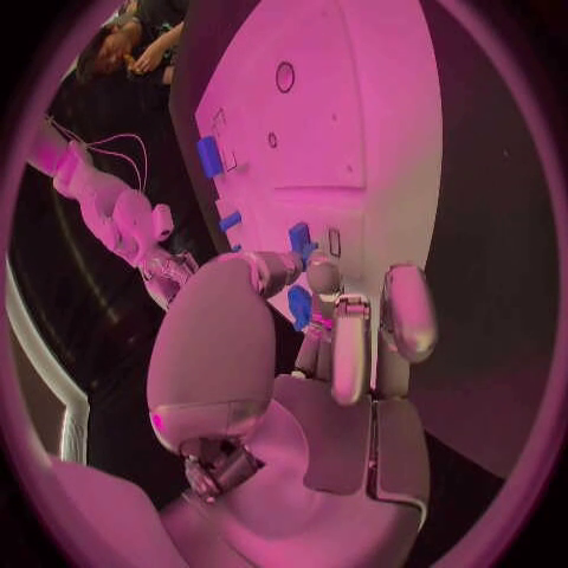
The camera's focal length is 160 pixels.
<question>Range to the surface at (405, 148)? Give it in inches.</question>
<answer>approx. 2.7 in</answer>
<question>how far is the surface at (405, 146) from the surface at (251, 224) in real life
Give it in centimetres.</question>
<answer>approx. 22.5 cm</answer>
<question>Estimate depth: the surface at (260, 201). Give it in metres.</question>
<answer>approx. 0.206 m</answer>
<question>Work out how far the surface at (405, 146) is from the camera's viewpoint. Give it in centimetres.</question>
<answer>approx. 6.9 cm</answer>
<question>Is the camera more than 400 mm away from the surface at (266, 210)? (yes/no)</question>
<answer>no</answer>
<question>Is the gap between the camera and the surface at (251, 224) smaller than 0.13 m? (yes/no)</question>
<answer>no</answer>
